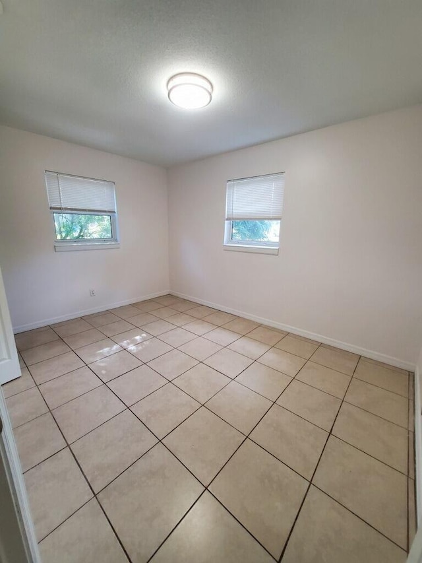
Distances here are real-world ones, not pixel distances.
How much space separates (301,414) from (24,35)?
9.78ft

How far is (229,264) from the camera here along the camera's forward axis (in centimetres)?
336

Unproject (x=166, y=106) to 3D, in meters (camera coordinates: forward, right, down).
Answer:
(1.93, -0.39, -1.54)

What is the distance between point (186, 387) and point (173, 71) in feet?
7.80

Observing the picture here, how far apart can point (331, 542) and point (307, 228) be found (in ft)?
8.03

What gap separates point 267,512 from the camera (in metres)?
1.07

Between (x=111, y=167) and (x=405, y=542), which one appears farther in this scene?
(x=111, y=167)

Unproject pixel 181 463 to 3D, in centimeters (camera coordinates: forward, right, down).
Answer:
(128, -17, 106)

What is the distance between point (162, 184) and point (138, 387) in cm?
338

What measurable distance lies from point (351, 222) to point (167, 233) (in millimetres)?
3016

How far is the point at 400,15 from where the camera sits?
1.10 meters

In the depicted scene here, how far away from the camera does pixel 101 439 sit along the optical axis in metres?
1.41

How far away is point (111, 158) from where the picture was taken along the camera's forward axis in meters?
3.22

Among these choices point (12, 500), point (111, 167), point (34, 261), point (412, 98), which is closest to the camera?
point (12, 500)

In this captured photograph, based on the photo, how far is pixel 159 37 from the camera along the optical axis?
1249 millimetres

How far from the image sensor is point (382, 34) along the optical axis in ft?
3.96

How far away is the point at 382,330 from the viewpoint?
7.32ft

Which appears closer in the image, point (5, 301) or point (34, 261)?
point (5, 301)

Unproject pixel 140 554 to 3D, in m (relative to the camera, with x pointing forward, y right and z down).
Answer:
(0.92, -0.30, 1.15)

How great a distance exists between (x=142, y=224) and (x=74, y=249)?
3.83ft

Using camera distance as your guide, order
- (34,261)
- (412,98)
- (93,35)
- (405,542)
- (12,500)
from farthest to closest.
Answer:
1. (34,261)
2. (412,98)
3. (93,35)
4. (405,542)
5. (12,500)

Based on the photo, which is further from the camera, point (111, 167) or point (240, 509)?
point (111, 167)

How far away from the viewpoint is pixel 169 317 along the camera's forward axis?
334cm
